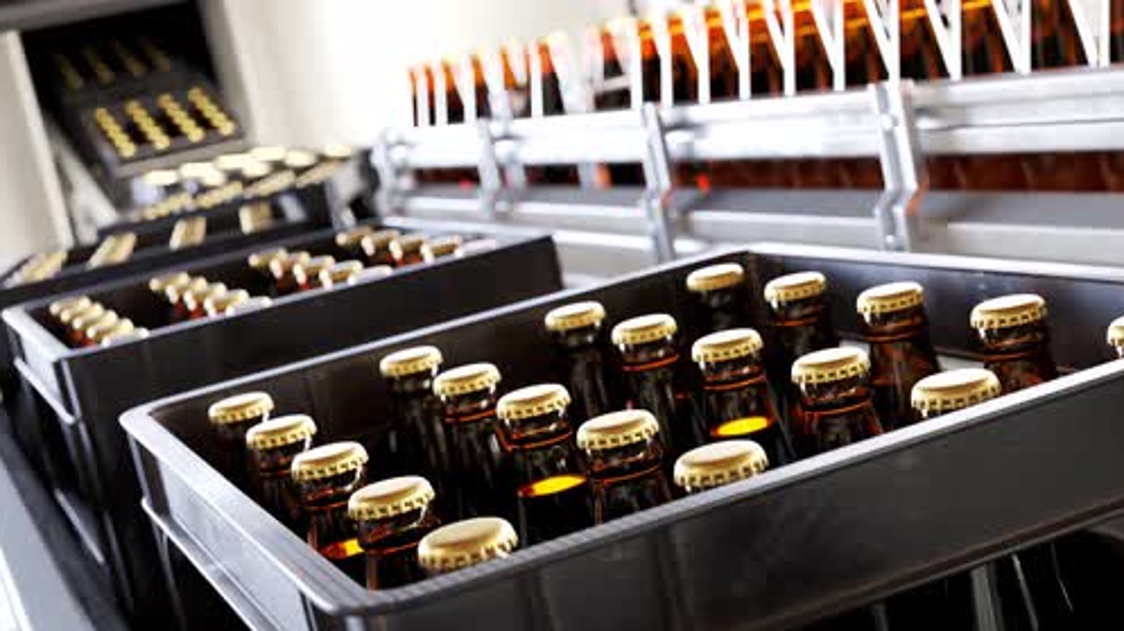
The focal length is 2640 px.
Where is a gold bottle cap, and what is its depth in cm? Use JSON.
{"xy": [467, 543], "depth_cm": 80.4}
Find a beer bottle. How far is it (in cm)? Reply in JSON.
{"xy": [543, 462], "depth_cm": 96.2}
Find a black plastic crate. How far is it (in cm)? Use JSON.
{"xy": [220, 356], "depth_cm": 139.8}
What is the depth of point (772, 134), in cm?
150.8
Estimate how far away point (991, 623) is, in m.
0.88
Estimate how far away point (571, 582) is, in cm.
75.3
